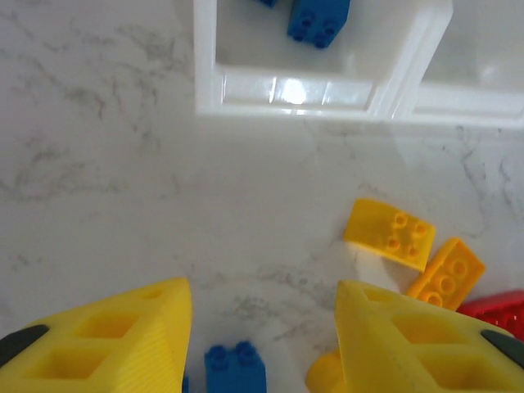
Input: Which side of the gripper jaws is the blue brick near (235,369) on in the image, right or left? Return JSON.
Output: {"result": "left"}
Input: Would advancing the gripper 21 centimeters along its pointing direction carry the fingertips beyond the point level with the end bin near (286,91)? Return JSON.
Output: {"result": true}
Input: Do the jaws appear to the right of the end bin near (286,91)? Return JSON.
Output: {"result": false}
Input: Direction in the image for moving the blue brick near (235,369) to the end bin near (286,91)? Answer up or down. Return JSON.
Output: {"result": "up"}
